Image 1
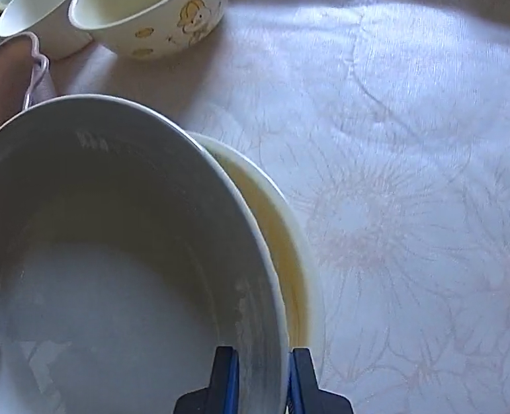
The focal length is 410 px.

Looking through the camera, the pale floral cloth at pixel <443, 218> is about 6.9 inches away.
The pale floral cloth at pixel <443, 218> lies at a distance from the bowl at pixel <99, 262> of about 5.9 inches.
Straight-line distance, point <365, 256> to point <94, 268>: 4.6 inches.
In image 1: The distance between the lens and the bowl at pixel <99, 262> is 5.7 inches.
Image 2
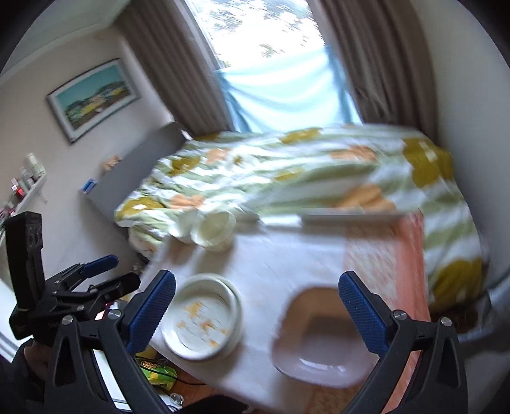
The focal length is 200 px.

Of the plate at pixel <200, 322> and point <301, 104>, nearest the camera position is the plate at pixel <200, 322>.
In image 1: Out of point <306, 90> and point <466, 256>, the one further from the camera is point <306, 90>.
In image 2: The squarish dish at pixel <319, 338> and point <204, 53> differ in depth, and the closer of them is the squarish dish at pixel <319, 338>.
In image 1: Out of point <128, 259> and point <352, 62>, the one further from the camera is point <352, 62>.
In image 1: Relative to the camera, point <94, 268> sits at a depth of 5.7 inches.
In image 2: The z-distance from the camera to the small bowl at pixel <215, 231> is 20.4 inches.
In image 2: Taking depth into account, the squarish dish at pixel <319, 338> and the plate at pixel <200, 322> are 8.8 inches apart.
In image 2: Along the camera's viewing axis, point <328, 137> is 38.7 inches out.
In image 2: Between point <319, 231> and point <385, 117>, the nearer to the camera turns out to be point <319, 231>.
